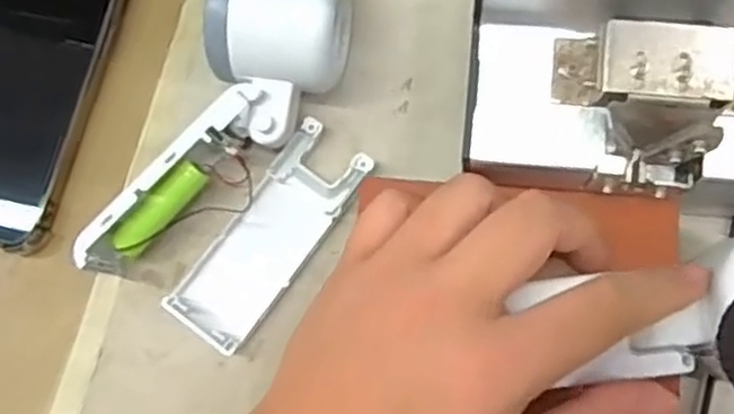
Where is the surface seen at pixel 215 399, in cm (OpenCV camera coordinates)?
(-6.5, 8.3, 35.3)

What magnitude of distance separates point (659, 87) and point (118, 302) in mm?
252

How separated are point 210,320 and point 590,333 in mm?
172

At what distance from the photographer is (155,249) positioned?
0.37 meters

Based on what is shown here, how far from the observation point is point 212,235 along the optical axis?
0.36m

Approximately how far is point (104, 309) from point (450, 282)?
0.600ft

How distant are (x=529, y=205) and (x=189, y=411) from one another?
180 mm

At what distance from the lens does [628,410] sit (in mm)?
261

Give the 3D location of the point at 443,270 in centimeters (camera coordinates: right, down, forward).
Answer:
(2.6, 2.1, 26.4)

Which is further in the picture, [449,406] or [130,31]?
[130,31]

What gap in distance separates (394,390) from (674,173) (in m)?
0.13

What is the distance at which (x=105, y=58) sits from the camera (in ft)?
1.28

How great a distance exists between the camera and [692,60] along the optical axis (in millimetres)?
255

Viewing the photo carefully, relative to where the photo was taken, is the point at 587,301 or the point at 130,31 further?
the point at 130,31

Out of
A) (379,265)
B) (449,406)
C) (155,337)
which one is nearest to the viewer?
(449,406)

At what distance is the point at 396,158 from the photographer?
0.37 meters

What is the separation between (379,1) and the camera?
1.289 ft

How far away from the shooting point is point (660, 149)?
0.895 ft

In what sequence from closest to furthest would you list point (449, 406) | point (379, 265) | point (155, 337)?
point (449, 406), point (379, 265), point (155, 337)

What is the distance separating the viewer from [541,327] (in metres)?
0.25

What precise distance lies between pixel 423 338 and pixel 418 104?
0.15 m

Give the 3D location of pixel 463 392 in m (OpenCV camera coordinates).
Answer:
(0.030, 0.057, 0.248)

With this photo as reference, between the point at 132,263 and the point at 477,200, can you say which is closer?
the point at 477,200
